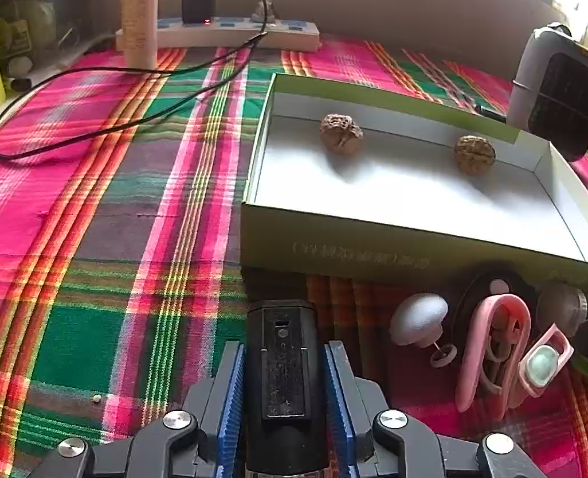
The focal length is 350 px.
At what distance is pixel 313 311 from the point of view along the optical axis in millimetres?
121

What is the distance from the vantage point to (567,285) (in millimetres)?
143

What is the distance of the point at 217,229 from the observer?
0.551 feet

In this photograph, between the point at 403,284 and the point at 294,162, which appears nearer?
the point at 403,284

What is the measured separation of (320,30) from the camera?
0.513m

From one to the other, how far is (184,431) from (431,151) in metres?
0.244

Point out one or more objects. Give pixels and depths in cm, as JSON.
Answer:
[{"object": "shallow cardboard box", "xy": [427, 239], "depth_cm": 13.4}, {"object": "white domed knob", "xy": [418, 317], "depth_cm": 12.2}, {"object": "table", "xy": [53, 274], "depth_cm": 13.8}]

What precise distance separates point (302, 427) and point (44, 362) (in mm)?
104

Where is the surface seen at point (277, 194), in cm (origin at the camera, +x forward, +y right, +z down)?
(18.8, -0.9, -2.4)

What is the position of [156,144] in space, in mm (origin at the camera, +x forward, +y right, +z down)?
(214, -89, -63)

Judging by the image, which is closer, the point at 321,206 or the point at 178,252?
the point at 178,252

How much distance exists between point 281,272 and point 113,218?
9.2cm

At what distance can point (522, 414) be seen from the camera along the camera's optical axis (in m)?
0.117

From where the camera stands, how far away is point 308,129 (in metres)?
0.240

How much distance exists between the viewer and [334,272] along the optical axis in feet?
0.500

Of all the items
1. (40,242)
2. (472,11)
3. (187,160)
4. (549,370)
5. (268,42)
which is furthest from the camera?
(472,11)

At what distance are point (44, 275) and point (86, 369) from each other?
5.6 centimetres

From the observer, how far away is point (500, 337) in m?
0.117
